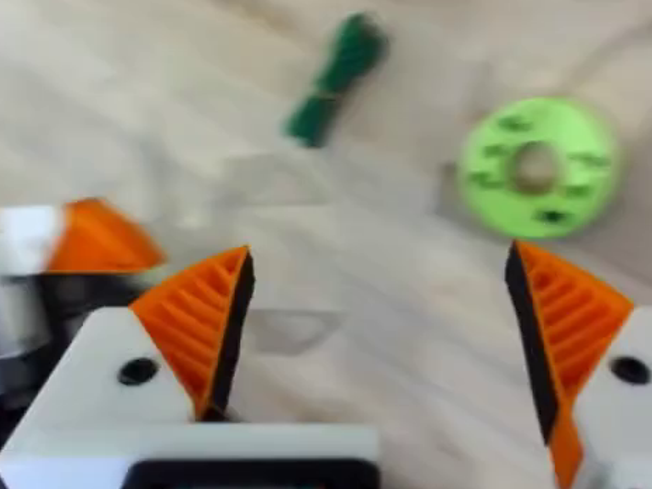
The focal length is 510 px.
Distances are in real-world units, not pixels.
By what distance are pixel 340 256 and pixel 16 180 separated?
0.416m

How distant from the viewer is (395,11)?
34.6cm

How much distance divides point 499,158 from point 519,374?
6.55 inches

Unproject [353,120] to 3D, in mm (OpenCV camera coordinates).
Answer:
(21, -94, 385)

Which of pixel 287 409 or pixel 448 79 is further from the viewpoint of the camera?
pixel 287 409

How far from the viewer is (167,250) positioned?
20.57 inches

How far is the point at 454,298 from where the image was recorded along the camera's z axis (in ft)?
1.258

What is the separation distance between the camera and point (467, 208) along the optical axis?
0.359 m

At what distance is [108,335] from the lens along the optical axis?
13.3cm

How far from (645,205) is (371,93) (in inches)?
7.80

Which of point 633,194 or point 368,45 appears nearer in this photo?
point 633,194

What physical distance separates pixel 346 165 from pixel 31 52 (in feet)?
1.216

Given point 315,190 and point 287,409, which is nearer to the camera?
point 315,190

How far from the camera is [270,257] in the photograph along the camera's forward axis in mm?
461

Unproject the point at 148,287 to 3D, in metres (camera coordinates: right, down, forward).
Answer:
(-0.183, 0.044, 0.552)

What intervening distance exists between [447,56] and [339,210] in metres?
0.143

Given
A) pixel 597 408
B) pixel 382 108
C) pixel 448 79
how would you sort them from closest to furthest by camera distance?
pixel 597 408 < pixel 448 79 < pixel 382 108

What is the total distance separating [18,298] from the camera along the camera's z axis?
12.57 inches

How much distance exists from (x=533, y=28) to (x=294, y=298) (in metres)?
0.284

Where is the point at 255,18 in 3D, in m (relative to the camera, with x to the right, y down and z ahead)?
(-0.055, -0.177, 0.405)

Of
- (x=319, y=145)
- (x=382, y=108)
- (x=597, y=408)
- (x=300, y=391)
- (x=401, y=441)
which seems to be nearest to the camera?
(x=597, y=408)

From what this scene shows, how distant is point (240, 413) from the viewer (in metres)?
0.534

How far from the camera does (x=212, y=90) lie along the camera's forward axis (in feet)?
1.458
